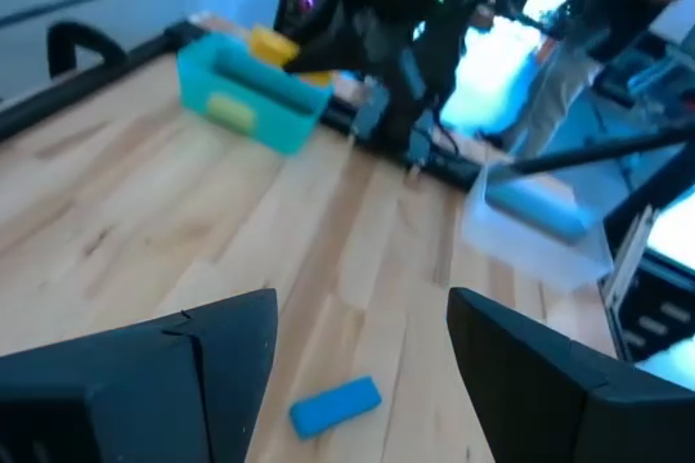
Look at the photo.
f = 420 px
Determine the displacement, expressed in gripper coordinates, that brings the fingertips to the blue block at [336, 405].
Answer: 0.1 centimeters left / 18.7 centimeters down / 17.2 centimeters forward
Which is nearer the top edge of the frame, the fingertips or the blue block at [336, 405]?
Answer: The fingertips
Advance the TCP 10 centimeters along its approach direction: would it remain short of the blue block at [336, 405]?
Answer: Yes
